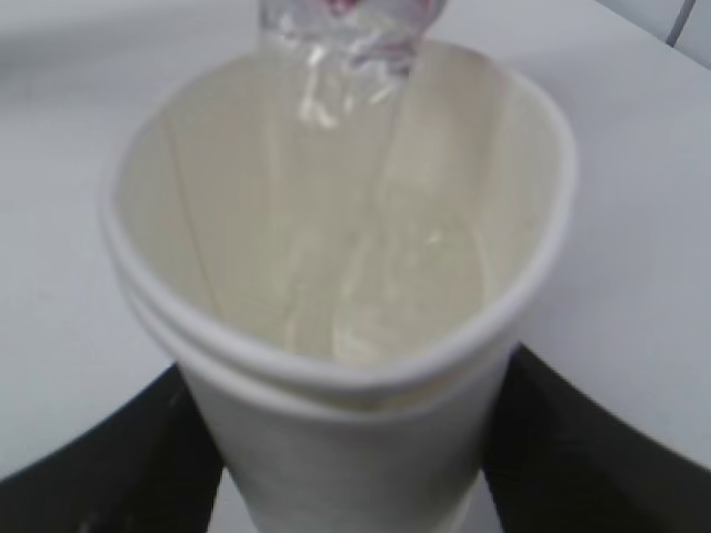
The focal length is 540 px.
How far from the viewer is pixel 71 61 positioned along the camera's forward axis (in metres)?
0.374

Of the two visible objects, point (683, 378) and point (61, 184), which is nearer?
point (683, 378)

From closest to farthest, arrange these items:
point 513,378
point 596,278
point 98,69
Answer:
point 513,378 < point 596,278 < point 98,69

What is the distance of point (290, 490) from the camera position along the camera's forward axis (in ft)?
0.269

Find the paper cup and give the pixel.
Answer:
(346, 334)

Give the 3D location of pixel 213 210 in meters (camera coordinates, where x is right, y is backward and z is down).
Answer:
(-0.027, -0.102, -0.007)

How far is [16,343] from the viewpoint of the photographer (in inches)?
8.50

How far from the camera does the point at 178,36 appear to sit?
0.400 metres

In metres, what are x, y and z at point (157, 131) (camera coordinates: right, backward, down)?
(-0.031, -0.083, -0.017)

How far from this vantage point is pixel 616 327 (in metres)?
0.221

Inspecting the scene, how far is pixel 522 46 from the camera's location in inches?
15.35

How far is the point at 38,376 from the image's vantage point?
206 millimetres

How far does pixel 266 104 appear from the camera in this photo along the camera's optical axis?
105 mm

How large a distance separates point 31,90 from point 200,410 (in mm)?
337

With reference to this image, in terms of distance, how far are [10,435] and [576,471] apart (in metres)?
0.193

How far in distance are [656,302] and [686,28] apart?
0.823 ft

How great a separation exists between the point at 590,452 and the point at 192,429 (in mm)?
60

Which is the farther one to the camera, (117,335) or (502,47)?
(502,47)
